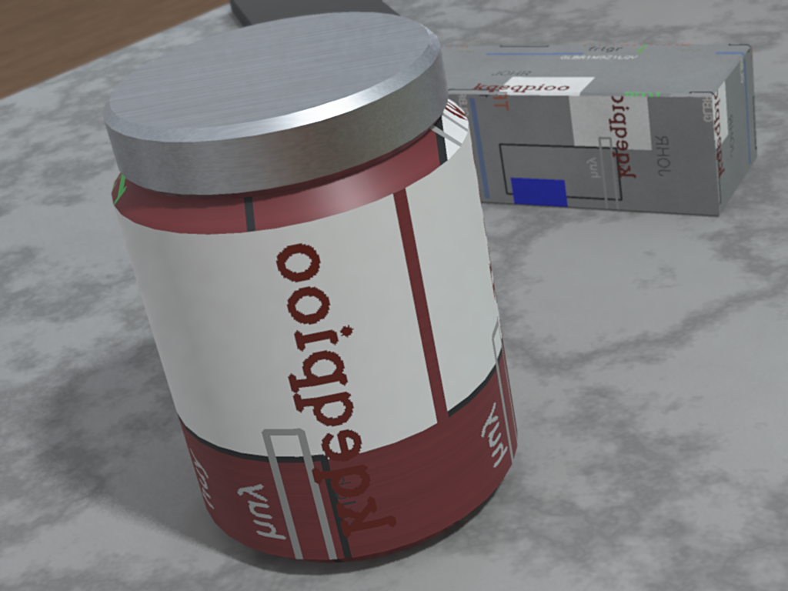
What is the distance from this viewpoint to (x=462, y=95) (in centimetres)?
43.1

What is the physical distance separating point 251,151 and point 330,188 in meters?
0.017

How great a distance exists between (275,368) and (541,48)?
234 mm

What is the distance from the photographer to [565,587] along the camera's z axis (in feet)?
0.891

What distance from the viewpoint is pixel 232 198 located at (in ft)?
0.817

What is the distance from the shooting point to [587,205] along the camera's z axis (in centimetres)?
42.9

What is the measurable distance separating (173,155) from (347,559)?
0.099 meters

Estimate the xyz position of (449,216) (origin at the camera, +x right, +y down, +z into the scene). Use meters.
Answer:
(0.011, -0.016, 0.264)

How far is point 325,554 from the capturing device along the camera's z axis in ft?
0.929

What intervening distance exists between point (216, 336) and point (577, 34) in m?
0.379

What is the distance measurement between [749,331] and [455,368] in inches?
4.31

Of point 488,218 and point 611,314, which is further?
point 488,218

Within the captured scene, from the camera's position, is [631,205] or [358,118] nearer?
[358,118]

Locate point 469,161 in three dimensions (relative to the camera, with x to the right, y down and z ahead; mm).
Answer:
(16, -28, 273)

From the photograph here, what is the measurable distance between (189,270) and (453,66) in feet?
0.731

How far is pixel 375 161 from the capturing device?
0.251m

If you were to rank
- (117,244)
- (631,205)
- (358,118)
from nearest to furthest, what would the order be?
(358,118), (631,205), (117,244)

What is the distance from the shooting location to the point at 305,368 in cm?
26.0

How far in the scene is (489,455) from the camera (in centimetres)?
29.1

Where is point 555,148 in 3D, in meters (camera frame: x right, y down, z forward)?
(0.053, -0.048, 0.424)

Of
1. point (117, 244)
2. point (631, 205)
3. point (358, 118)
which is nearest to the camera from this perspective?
point (358, 118)

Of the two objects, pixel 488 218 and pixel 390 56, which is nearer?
pixel 390 56

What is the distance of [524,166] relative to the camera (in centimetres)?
43.4
